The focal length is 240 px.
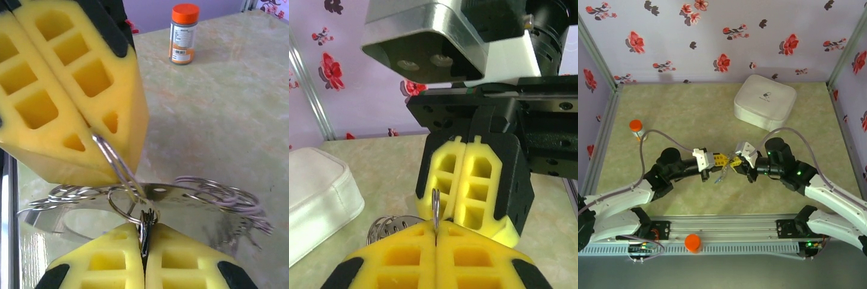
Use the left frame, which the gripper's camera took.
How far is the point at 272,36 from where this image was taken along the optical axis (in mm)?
590

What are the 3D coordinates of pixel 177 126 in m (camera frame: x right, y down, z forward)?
(0.056, -0.031, 0.403)

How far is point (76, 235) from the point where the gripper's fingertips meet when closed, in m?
0.226

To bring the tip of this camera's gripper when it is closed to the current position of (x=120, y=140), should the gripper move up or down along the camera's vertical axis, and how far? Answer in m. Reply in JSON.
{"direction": "up", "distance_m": 0.038}

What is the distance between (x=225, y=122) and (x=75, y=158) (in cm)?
37.7

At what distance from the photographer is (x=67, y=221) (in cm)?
30.0

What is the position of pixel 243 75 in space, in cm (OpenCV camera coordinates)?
(20.6, -14.5, 49.2)

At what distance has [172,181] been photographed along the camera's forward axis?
33.4cm

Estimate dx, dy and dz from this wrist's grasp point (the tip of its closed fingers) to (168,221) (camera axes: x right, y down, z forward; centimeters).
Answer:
(3.1, 6.3, 21.0)

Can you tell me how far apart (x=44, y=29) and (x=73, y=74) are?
22 millimetres

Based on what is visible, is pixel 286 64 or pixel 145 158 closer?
pixel 145 158

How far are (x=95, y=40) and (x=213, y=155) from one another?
0.316 meters

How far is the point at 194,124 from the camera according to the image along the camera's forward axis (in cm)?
40.5

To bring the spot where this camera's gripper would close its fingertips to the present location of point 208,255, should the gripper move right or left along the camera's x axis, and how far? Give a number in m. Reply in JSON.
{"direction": "right", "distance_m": 0.019}

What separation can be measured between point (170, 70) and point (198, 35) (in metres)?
0.174

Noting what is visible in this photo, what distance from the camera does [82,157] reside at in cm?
6.5

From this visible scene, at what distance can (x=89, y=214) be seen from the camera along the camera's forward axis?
1.003ft

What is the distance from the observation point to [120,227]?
0.088 m

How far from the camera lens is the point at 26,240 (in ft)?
0.936

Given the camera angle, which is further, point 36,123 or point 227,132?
point 227,132

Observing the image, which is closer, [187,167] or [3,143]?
[3,143]

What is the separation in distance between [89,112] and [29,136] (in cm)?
1.8

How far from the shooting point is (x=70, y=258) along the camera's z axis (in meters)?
0.066

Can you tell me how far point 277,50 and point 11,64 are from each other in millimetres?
624

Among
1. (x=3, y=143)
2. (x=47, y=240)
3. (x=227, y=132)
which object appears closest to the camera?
(x=3, y=143)

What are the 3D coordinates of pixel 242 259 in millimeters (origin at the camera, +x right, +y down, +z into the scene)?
(112, 131, 268)

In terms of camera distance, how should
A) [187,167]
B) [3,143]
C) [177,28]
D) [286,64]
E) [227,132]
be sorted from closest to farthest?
[3,143] < [187,167] < [227,132] < [177,28] < [286,64]
